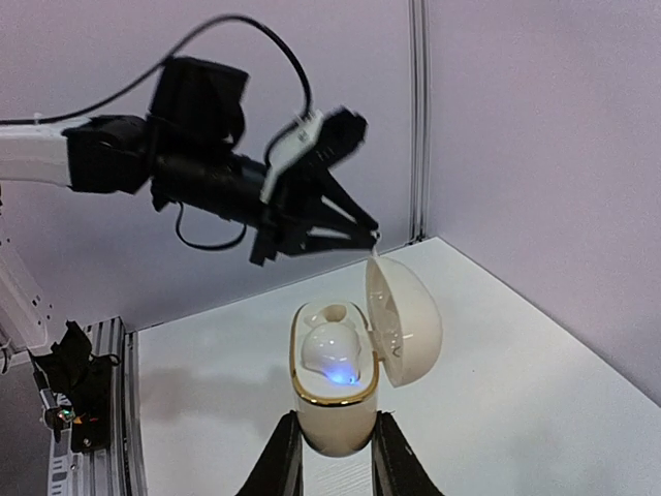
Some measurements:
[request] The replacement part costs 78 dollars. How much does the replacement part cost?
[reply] The replacement part costs 78 dollars.
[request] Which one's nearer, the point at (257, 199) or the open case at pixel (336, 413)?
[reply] open case at pixel (336, 413)
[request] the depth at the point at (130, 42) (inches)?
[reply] 17.5
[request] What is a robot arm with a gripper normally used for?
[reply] It is used to pick up, hold and move objects.
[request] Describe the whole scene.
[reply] A small white case with its lid open is held by dark gripper fingers above a white table. A blurry black and white robot arm reaches in from the left, with its gripper at the lid. Plain pale walls or panels stand behind the table.
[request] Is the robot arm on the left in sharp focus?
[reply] No, it's blurry.
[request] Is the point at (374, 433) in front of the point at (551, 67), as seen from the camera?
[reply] yes
